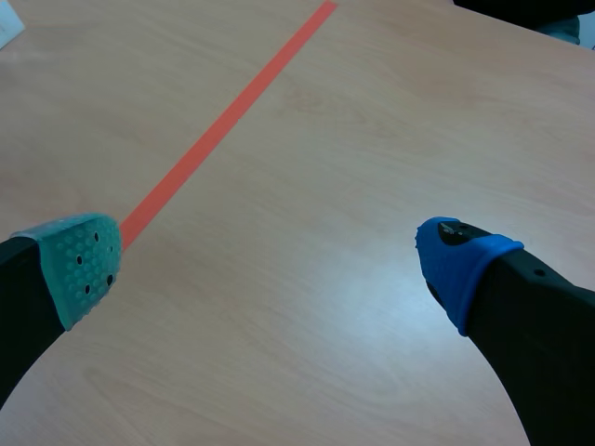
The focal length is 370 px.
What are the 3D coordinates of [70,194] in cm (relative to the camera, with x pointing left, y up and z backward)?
(21.5, 2.4, -33.2)

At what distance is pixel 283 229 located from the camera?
0.325m

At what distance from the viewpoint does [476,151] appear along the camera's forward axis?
0.381m

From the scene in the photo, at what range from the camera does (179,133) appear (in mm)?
374

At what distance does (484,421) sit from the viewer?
25.7 centimetres

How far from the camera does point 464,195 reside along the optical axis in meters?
0.352

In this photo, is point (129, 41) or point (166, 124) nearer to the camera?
point (166, 124)

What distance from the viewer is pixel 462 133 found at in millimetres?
393

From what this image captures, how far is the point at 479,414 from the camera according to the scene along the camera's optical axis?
259 millimetres

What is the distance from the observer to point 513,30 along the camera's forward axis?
0.492 metres

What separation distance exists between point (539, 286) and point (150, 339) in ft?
0.891

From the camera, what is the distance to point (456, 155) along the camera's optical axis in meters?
0.376

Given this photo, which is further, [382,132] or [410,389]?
[382,132]

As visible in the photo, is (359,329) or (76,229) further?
(359,329)

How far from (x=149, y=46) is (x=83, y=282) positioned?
0.434 m

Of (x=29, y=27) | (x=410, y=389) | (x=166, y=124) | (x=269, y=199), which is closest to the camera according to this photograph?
(x=410, y=389)

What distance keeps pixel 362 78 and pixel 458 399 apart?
34.4cm

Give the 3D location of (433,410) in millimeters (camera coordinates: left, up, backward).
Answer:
(-94, -136, -259)

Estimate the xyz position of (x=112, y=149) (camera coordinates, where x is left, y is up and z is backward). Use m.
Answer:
(0.191, 0.072, -0.360)

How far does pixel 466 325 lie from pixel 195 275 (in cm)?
24.4

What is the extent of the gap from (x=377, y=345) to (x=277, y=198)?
0.508 feet

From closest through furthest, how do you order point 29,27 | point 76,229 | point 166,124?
point 76,229 → point 166,124 → point 29,27

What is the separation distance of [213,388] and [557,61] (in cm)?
54.8
